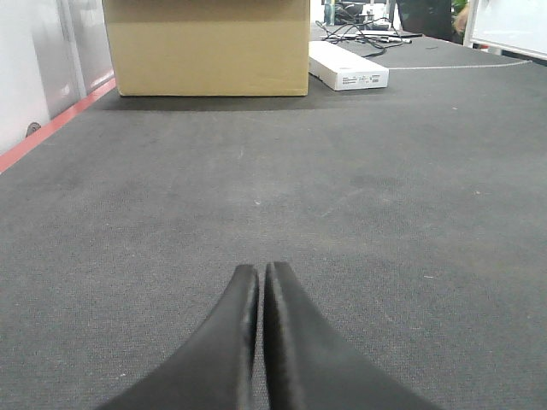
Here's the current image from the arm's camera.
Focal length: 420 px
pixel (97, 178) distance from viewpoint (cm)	58.9
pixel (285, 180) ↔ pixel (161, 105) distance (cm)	48.3
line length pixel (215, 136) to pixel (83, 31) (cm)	59.9
